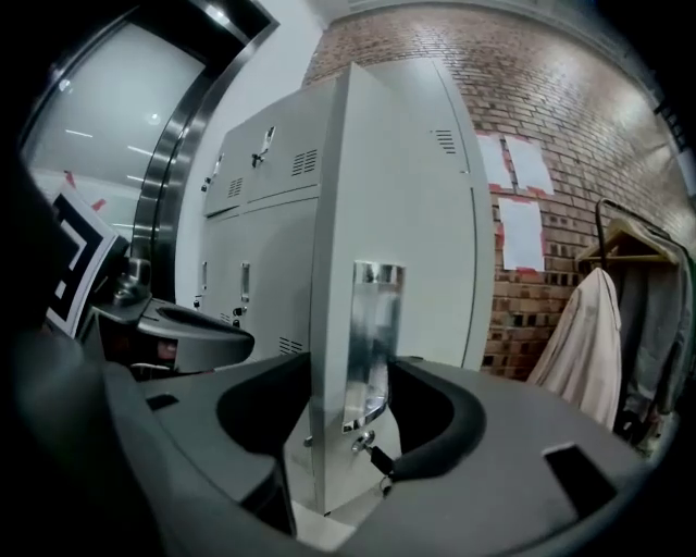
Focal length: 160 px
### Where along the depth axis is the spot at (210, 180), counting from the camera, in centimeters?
47.3 cm.

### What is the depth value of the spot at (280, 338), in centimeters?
35.3 cm.

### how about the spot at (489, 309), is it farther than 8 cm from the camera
Yep.

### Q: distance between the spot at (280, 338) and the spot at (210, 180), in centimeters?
65.9 cm.

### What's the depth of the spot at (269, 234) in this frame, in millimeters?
366 mm.

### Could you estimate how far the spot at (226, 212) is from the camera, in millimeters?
449 mm.

